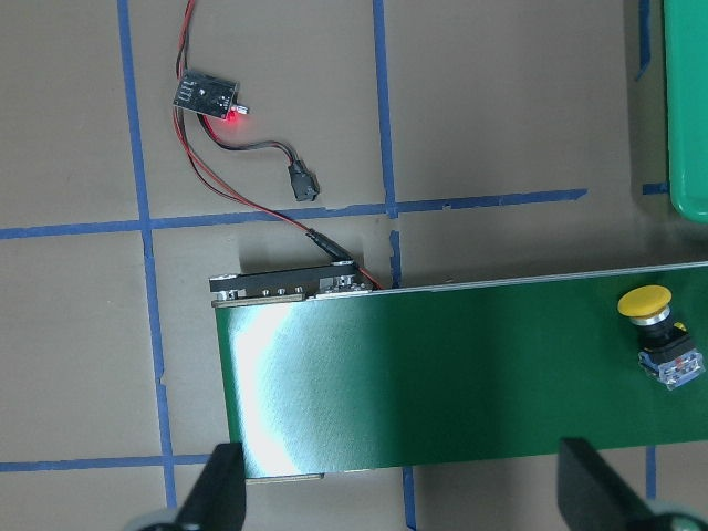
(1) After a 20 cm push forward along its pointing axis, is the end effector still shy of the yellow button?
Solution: yes
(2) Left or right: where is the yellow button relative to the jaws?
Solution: right
